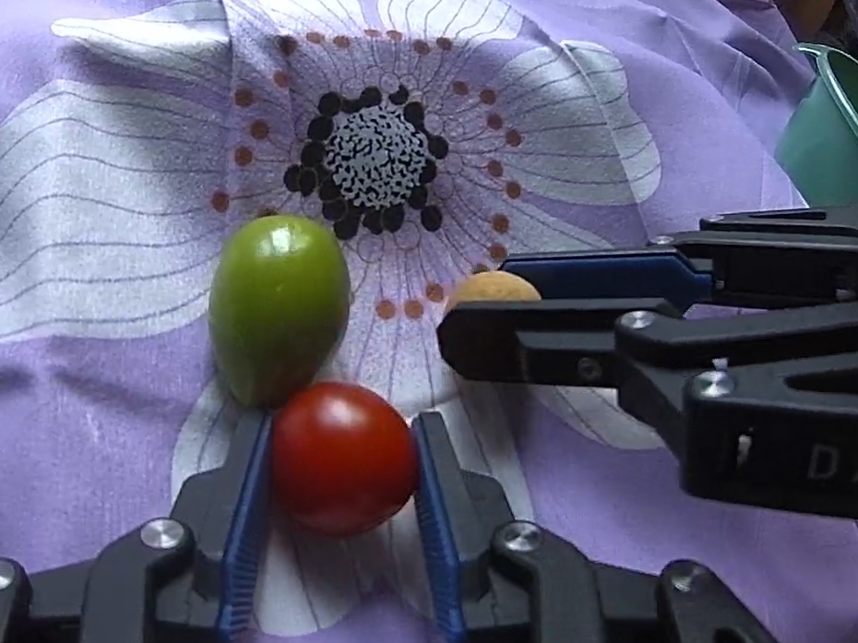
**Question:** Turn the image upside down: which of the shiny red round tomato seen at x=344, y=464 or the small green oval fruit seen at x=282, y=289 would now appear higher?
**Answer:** the shiny red round tomato

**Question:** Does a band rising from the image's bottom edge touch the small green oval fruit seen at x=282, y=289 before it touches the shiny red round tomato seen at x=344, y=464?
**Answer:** no

